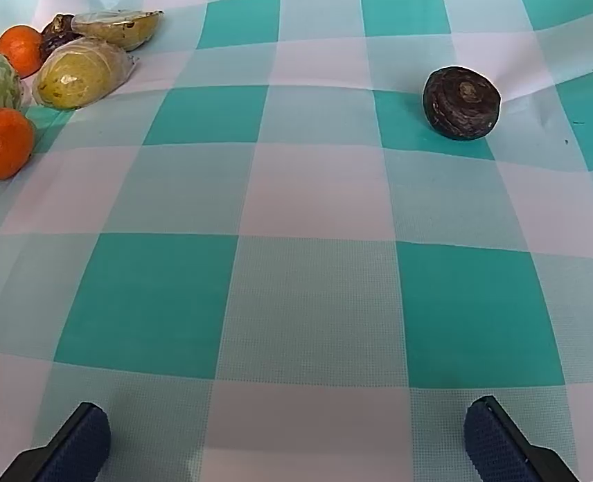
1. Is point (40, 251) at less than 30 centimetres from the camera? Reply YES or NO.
YES
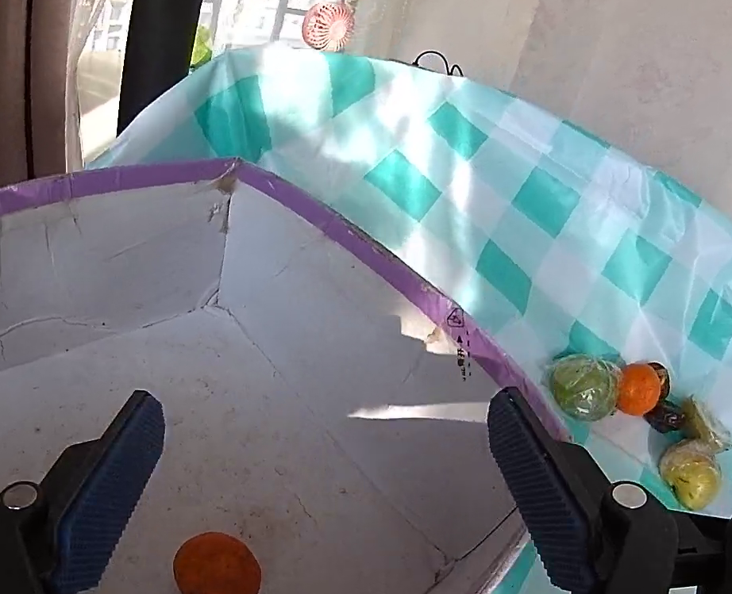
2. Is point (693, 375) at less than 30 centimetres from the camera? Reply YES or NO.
NO
